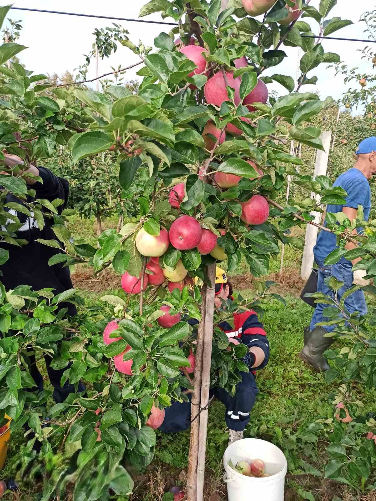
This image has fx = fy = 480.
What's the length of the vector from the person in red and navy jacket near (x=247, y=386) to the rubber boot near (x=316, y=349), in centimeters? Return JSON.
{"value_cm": 96}
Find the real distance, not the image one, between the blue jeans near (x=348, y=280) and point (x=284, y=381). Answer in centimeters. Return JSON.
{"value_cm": 77}
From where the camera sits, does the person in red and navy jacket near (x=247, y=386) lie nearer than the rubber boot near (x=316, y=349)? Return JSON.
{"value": true}
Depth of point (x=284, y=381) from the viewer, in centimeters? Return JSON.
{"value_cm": 305}
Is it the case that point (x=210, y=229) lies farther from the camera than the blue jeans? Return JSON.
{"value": false}
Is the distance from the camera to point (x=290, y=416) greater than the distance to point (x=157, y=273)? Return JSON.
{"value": true}
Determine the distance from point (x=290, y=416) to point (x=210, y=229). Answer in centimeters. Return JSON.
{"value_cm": 170}
